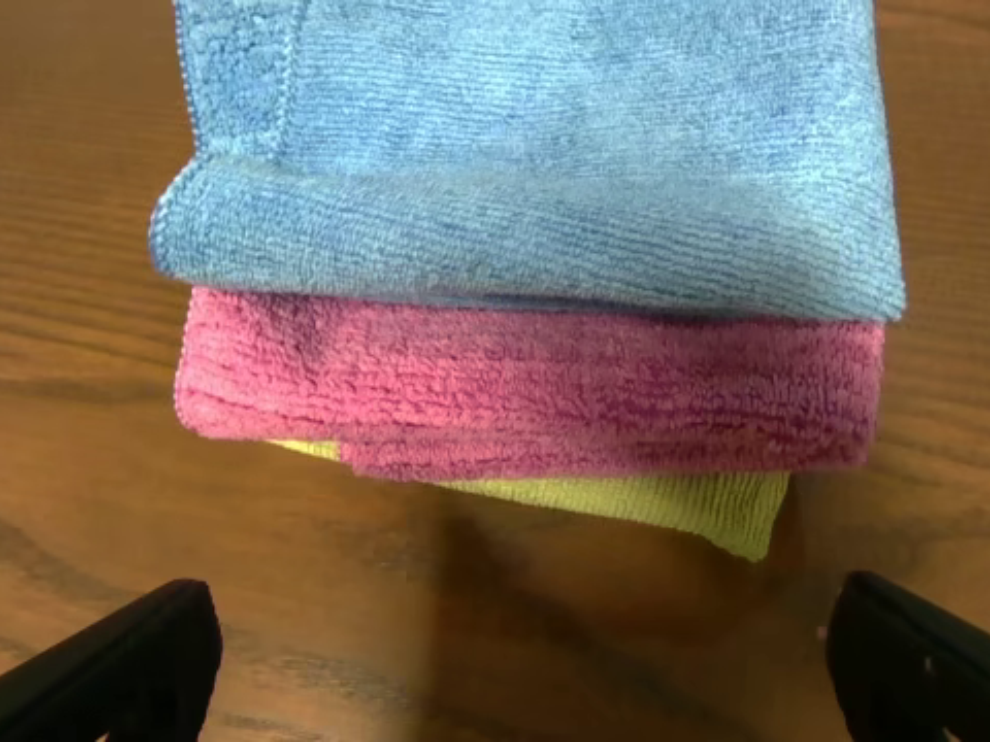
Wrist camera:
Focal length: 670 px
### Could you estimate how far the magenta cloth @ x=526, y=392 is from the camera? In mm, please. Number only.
143

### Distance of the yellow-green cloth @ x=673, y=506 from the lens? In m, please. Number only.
0.166

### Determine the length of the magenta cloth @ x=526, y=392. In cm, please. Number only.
15.2

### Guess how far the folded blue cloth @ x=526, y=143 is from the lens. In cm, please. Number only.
14.5

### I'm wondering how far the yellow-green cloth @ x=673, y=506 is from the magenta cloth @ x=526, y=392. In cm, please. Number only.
5.2

